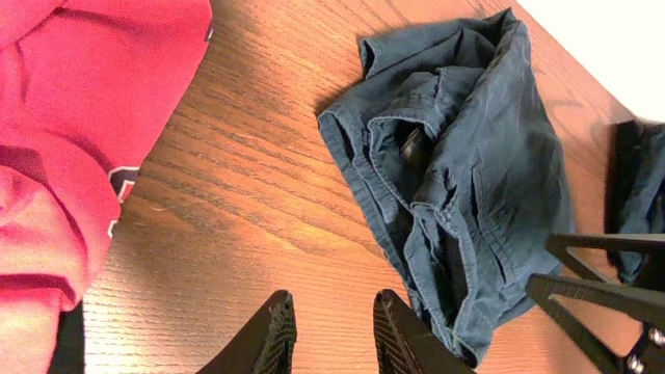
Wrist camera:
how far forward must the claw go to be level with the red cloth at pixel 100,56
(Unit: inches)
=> around 4.3 inches
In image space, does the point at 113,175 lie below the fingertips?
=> nope
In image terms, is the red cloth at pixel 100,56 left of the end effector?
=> yep
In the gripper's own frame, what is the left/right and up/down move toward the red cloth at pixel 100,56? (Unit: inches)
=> 4.7 inches to the left / 2.3 inches up
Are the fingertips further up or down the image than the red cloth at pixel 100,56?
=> down
